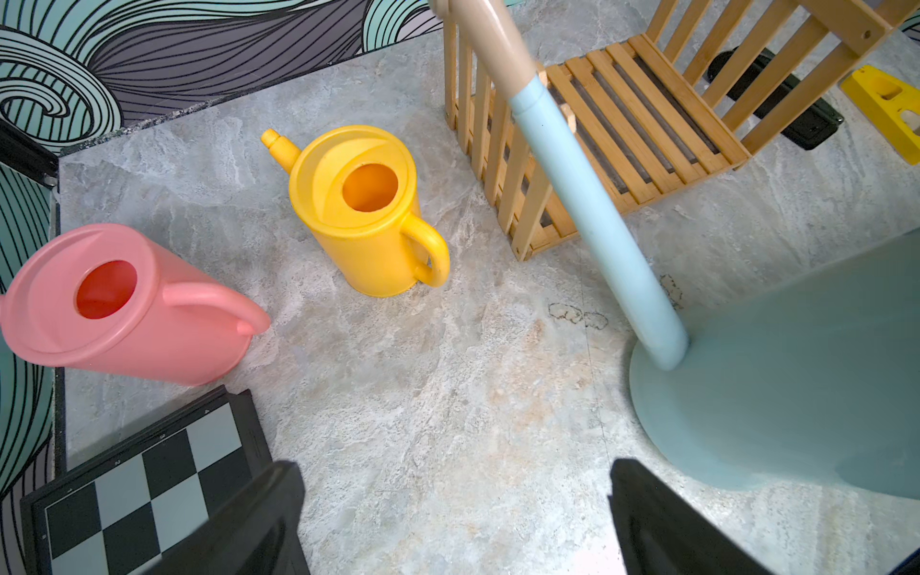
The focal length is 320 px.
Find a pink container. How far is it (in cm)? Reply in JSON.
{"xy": [97, 308], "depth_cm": 22.3}
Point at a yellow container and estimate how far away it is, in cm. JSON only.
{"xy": [352, 172], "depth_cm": 24.1}
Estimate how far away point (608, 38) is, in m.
0.460
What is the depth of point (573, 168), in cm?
20.7
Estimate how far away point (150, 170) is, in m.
0.387
